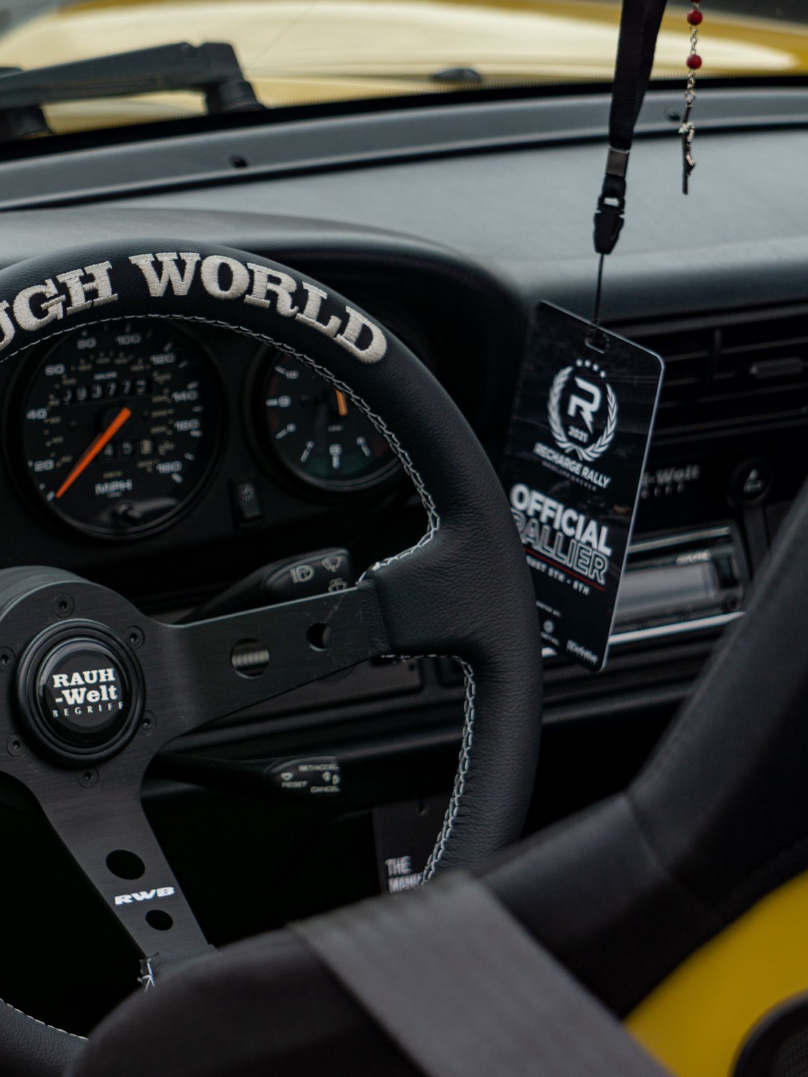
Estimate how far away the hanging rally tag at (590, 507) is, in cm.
158.7
